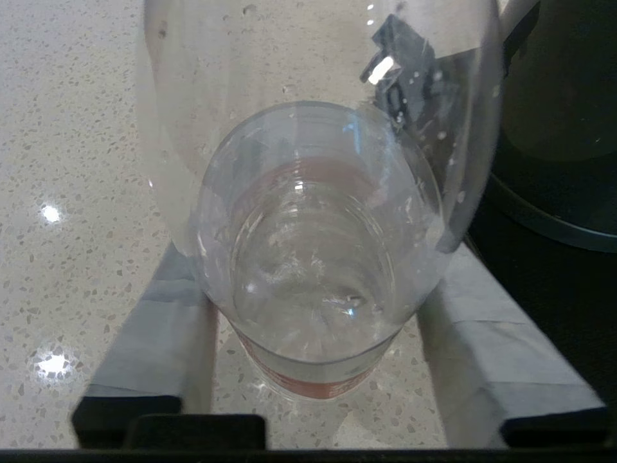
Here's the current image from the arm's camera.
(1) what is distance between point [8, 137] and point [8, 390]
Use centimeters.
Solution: 17.4
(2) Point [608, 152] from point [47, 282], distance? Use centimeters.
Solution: 27.9
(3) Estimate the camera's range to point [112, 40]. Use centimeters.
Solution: 31.8
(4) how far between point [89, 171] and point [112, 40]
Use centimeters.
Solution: 12.8
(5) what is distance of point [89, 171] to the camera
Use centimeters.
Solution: 25.7
